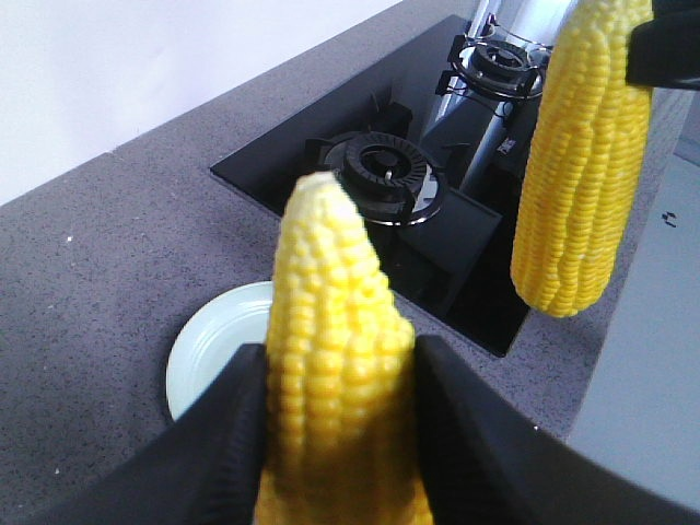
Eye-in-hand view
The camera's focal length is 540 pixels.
Is the distance from the camera to the spot at pixel (x=28, y=275) greater than the distance to the spot at pixel (x=516, y=467)?
[A] Yes
[B] No
-> A
So how far away from us is the spot at pixel (x=279, y=308) in this picture?
[A] 16.2 centimeters
[B] 7.3 centimeters
[C] 10.9 centimeters
-> C
Is the spot at pixel (x=48, y=190) more than 140 centimeters from where the picture was taken?
[A] Yes
[B] No
-> B
Verify: the spot at pixel (x=585, y=121) has smaller depth from the camera than the spot at pixel (x=667, y=282).
[A] Yes
[B] No
-> A
In the actual world, the spot at pixel (x=279, y=308) is how far from the spot at pixel (x=28, y=275)?
[A] 31.7 centimeters
[B] 48.1 centimeters
[C] 20.9 centimeters
-> B
Depth reading at the spot at pixel (x=242, y=462)?
[A] 4.9 centimeters
[B] 8.6 centimeters
-> B
how far the spot at pixel (x=516, y=467) from the spot at pixel (x=48, y=190)
[A] 91.0 centimeters
[B] 199.6 centimeters
[C] 134.8 centimeters
[D] 61.4 centimeters
-> D
